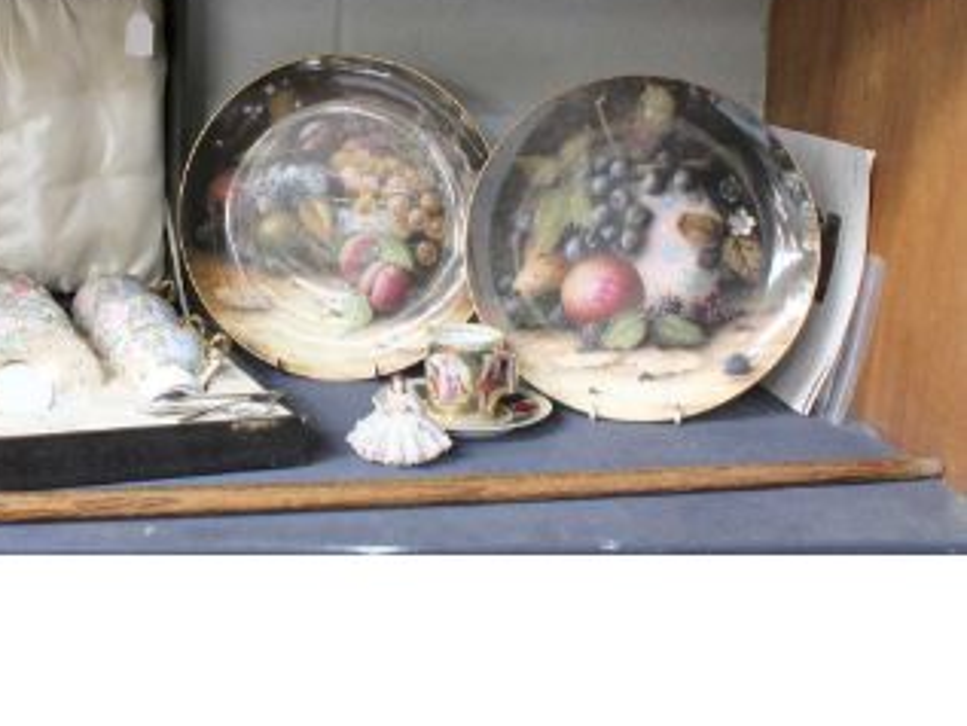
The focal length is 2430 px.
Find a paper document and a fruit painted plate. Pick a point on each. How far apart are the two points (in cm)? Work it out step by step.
Paper document: pixel (846, 263), depth: about 177.7 cm
Fruit painted plate: pixel (642, 248), depth: about 185.4 cm
Gap in the image plane: about 13.8 cm
Depth gap = 185.4 - 177.7 = 7.7 cm
Distance = sqrt(gap in the image plane^2 + depth gap^2) = sqrt(13.8^2 + 7.7^2) = 15.8 cm
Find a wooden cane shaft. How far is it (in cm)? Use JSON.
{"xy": [71, 507], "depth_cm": 157.2}
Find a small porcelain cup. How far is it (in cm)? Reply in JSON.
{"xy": [468, 370], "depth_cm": 173.2}
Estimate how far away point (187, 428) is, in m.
1.641
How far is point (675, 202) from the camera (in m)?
1.848
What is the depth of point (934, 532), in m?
1.560
